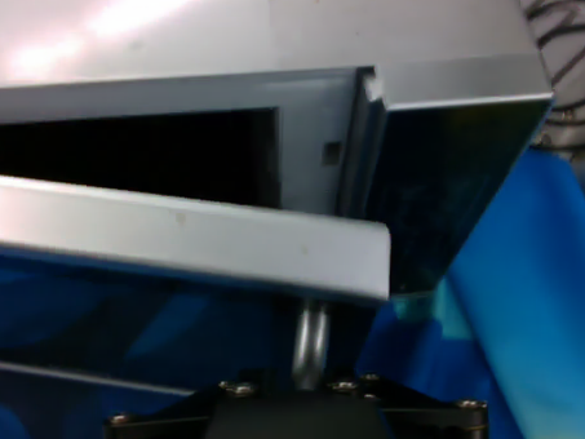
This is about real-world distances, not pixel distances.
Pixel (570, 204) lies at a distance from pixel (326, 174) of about eleven inches.
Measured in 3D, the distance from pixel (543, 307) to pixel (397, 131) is eleven inches.
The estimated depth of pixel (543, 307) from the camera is eighteen inches.
